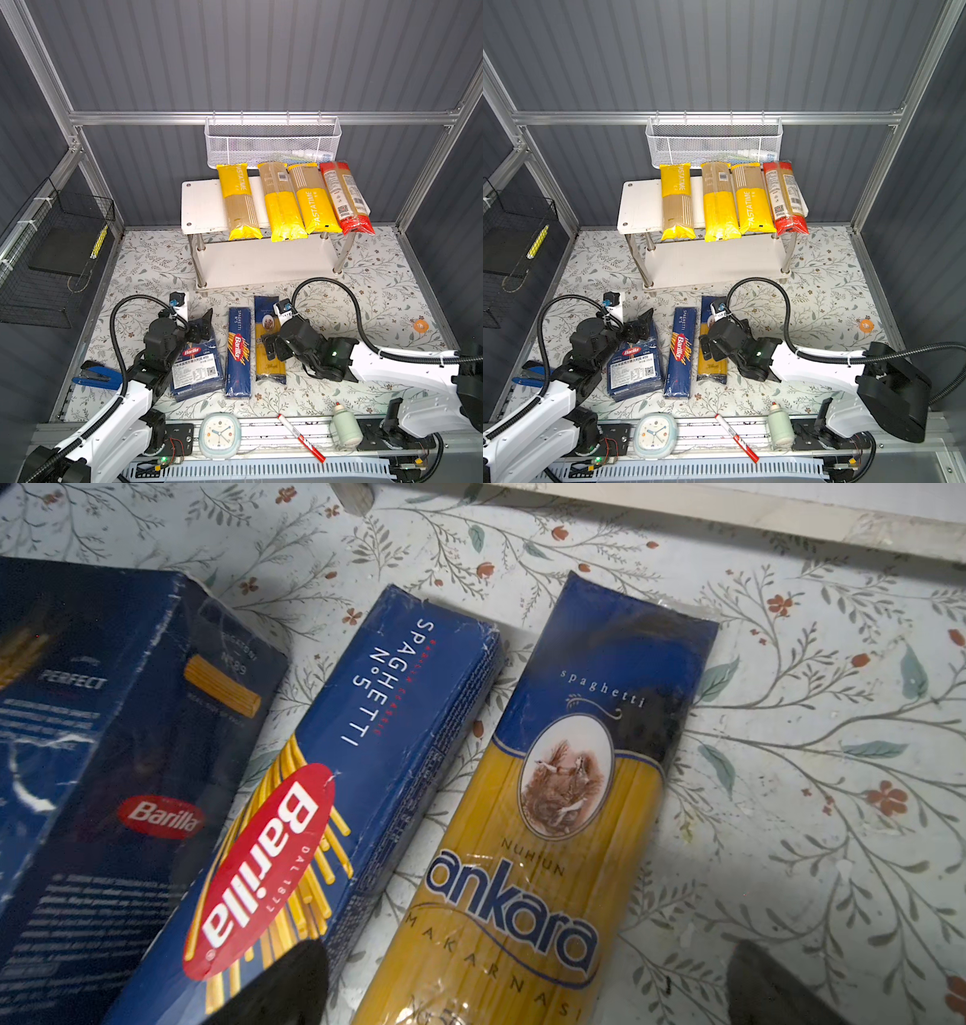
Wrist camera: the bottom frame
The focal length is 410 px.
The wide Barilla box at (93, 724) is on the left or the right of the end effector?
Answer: left
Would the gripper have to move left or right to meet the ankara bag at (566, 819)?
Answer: right
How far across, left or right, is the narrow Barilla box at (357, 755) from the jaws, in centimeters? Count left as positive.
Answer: +7.2
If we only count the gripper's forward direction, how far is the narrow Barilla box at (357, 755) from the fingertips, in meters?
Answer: 0.093
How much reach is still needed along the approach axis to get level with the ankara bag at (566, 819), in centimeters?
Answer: 7.7
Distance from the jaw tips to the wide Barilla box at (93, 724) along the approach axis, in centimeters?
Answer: 8.1
